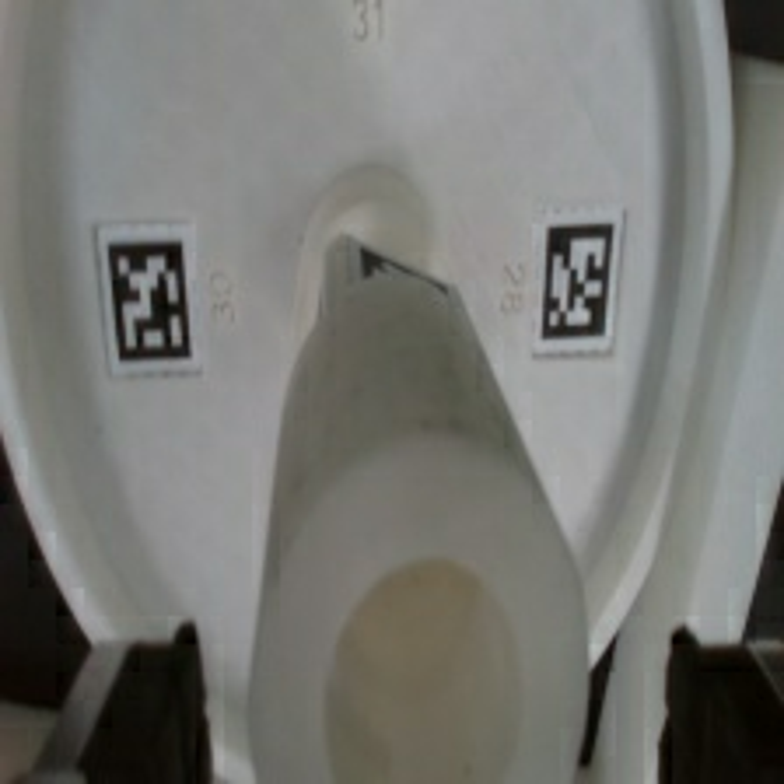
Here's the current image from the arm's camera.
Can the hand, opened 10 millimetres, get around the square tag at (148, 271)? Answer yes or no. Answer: no
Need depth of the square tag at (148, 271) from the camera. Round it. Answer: 15 centimetres
